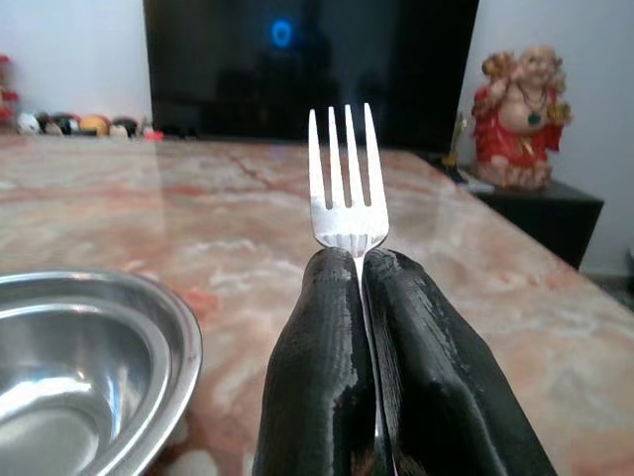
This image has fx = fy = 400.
[INFO] distance from camera to the fork located at 350,222: 12.4 centimetres
[INFO] depth at the spot at 245,384: 22.0 centimetres
[INFO] sensor-to-spot at 217,192 distance: 53.1 centimetres
[INFO] the spot at 201,203 observed depth: 48.6 centimetres
[INFO] sensor-to-spot at 23,254 distance: 34.3 centimetres
[INFO] true distance the fork located at 350,222 to the spot at 105,173: 57.6 centimetres
